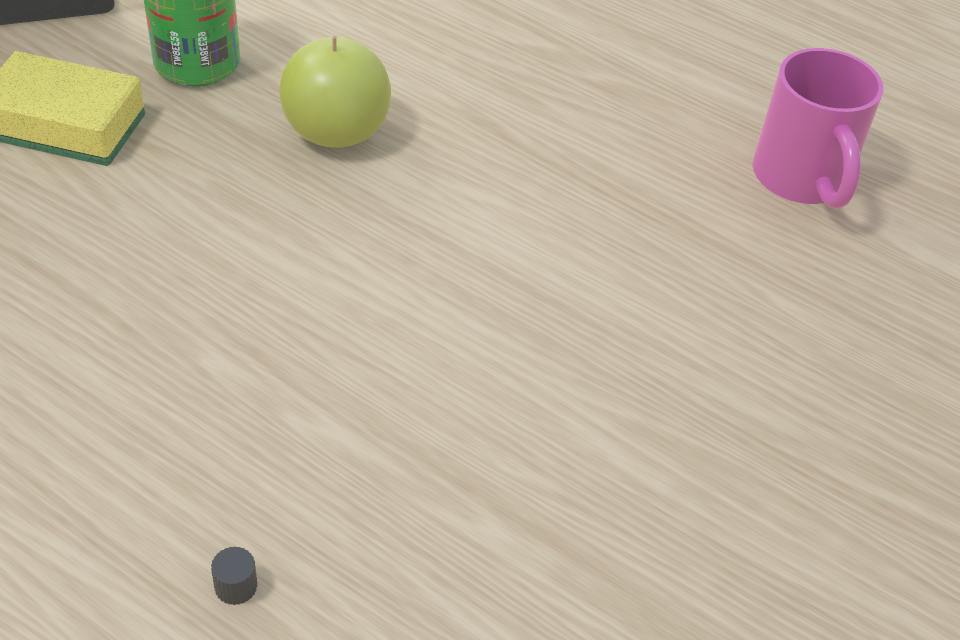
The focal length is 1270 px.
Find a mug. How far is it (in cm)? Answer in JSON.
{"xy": [814, 132], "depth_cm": 80.0}
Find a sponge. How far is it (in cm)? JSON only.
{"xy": [67, 108], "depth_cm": 80.8}
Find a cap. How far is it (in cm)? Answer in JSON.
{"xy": [234, 575], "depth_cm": 60.5}
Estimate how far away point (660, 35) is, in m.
0.960
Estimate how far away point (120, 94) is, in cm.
82.1
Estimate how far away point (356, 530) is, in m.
0.649
